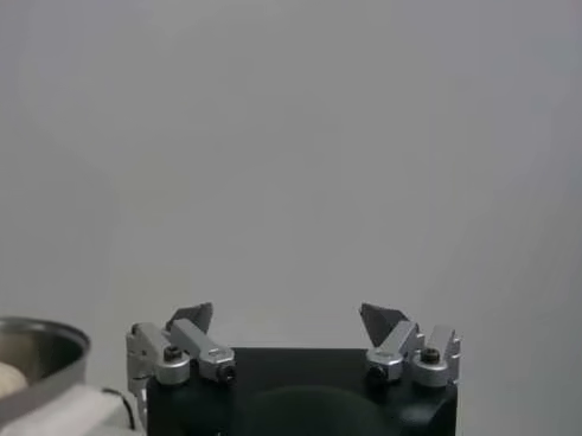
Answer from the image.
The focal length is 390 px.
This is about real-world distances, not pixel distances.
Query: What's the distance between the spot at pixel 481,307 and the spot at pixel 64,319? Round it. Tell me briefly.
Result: My estimate is 67 centimeters.
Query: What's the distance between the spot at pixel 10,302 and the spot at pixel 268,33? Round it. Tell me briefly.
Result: My estimate is 67 centimeters.
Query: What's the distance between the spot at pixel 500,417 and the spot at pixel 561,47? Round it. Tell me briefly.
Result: My estimate is 48 centimeters.
